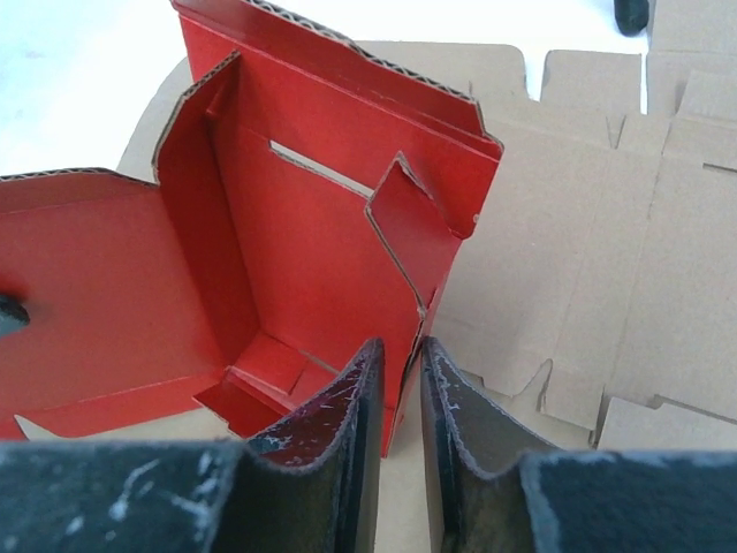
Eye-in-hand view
**Question:** Need the farther of point column 217, row 52 and point column 639, row 143 from the camera.
**Answer:** point column 639, row 143

**Question:** depth check: point column 59, row 54 beyond point column 460, row 322? Write 1 for yes and 0 for no.
**Answer:** 1

**Question:** Compare point column 530, row 99 with point column 342, row 385: which one is closer to the camera?
**Answer:** point column 342, row 385

